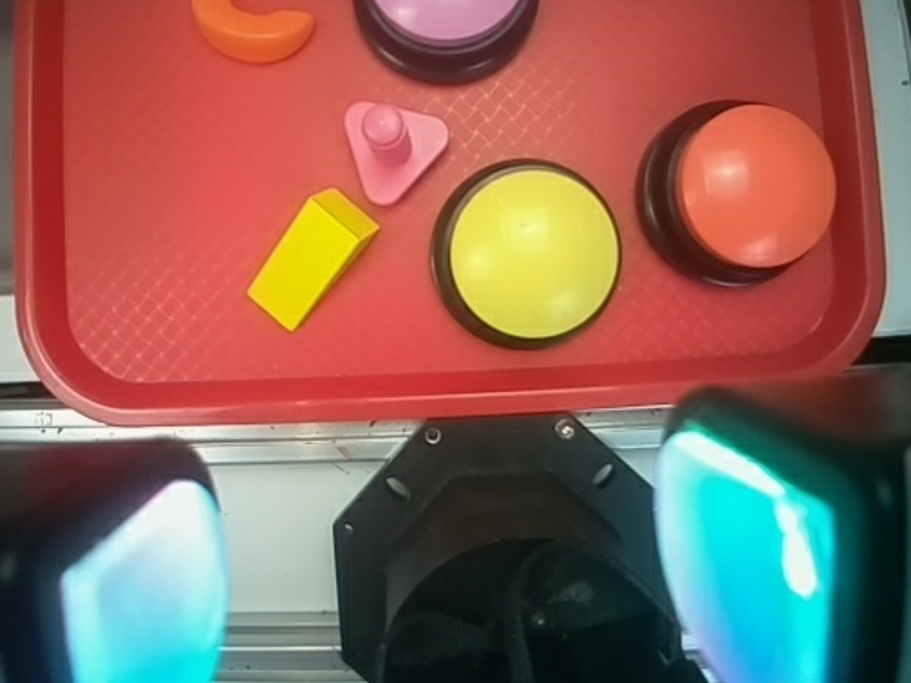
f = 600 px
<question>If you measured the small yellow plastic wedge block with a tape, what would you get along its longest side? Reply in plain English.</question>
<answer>The longest side of the small yellow plastic wedge block is approximately 6.3 cm.</answer>
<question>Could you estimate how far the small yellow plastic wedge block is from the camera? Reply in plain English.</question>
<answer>The depth of the small yellow plastic wedge block is 26.2 cm.</answer>
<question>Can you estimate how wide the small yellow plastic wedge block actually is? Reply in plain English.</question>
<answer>The real-world width of the small yellow plastic wedge block is close to 3.1 cm.</answer>
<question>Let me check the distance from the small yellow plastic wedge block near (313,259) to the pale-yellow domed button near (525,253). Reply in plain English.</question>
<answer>The segment joining the small yellow plastic wedge block and the pale-yellow domed button has a length of 9.2 cm.</answer>
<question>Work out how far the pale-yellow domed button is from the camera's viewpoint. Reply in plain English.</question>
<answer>The pale-yellow domed button appears at a camera distance of 24.4 cm.</answer>
